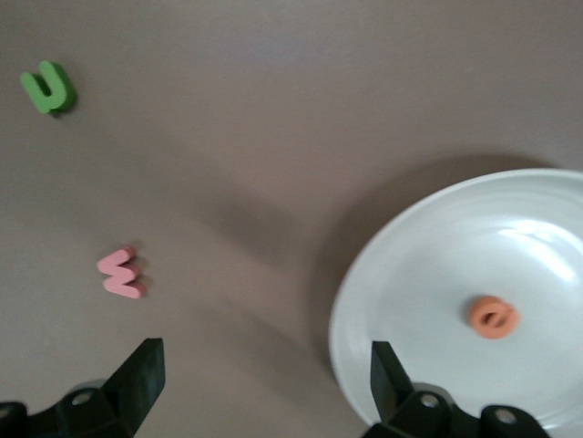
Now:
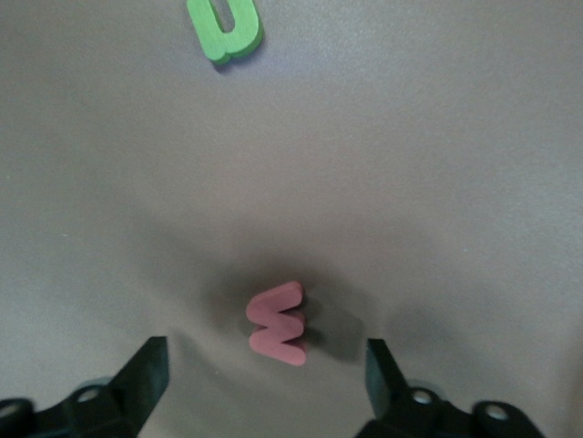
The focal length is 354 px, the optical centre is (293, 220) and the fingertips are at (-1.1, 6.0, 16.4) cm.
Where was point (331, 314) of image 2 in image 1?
[155, 265]
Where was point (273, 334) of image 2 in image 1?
[117, 279]
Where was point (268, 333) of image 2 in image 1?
[113, 279]
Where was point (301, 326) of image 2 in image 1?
[133, 273]
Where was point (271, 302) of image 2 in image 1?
[111, 260]
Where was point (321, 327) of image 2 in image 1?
[150, 274]
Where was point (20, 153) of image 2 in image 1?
out of view
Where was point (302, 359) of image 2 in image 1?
[138, 294]
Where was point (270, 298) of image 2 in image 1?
[110, 258]
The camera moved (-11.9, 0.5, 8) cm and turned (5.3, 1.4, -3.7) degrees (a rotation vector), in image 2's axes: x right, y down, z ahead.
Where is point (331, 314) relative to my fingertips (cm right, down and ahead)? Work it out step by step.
In image 1: (155, 265)
Lens distortion: small
Corrected for the turn = (155, 265) rotated by (-5.3, -1.4, 3.7) degrees = (139, 290)
Parallax in x = 139 - 331 = -192 px
Pixels from centre = 139 - 293 = -154 px
Depth = (focal length * move right - pixels from centre * move ahead) / parallax = (354 * (-11.9) - (-154) * 8) / (-192) = (-4212.6 - (-1232)) / (-192) = -2980.6 / (-192) = 15.5 cm
Right of the camera = (x - centre x) * depth / focal length = (331 - 293) * 15.5 / 354 = 1.7 cm
Down from the camera = (y - centre y) * depth / focal length = (314 - 220) * 15.5 / 354 = 4.1 cm
From the fingertips = (right, down, depth) - fingertips = (1.7, 4.1, 15.5) - (-1.1, 6.0, 16.4) = (2.8, -1.9, -0.9) cm
Between the fingers? no
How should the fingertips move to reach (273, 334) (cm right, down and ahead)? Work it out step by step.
In image 1: (117, 279)
Lens distortion: small
Corrected for the turn = (117, 279) rotated by (-5.3, -1.4, 3.7) degrees = (98, 302)
Parallax in x = 98 - 273 = -175 px
Pixels from centre = 98 - 293 = -195 px
Depth = (focal length * move right - pixels from centre * move ahead) / parallax = (354 * (-11.9) - (-195) * 8) / (-175) = (-4212.6 - (-1560)) / (-175) = -2652.6 / (-175) = 15.2 cm
Right of the camera = (x - centre x) * depth / focal length = (273 - 293) * 15.2 / 354 = -0.9 cm
Down from the camera = (y - centre y) * depth / focal length = (334 - 220) * 15.2 / 354 = 4.9 cm
From the fingertips = (right, down, depth) - fingertips = (-0.9, 4.9, 15.2) - (-1.1, 6.0, 16.4) = (0.2, -1.1, -1.2) cm
Between the fingers? maybe
